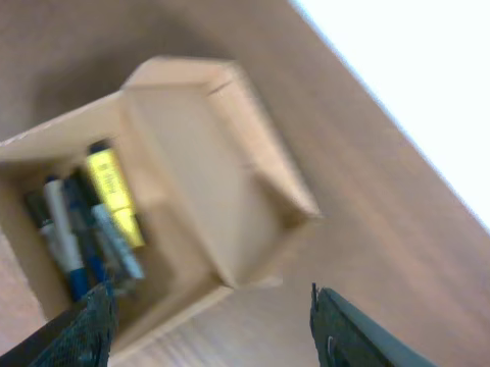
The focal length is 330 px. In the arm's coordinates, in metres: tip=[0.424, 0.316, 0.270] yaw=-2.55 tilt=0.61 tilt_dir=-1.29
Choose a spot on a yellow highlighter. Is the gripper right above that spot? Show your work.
Yellow highlighter: pixel (105, 171)
Where the gripper would land: (161, 250)
Gap right in the picture ~ -0.064 m
Gap up in the picture ~ 0.084 m
Picture right, in the arm's axes = (cos(yaw), sin(yaw)) = (cos(-2.55), sin(-2.55)) = (-0.830, -0.558)
Picture up, in the arm's axes = (-sin(yaw), cos(yaw)) = (0.558, -0.830)
Move = gap right * picture right + gap up * picture up = -0.064 * (-0.830, -0.558) + 0.084 * (0.558, -0.830) = (0.100, -0.034) m
Target = tip + move = (0.424, 0.316) + (0.100, -0.034) = (0.524, 0.282) m
Distance to move = sqrt(0.100**2 + (-0.034)**2) = 0.106 m
Lined up (within 0.02 m)? 0.106 >= 0.02, so no
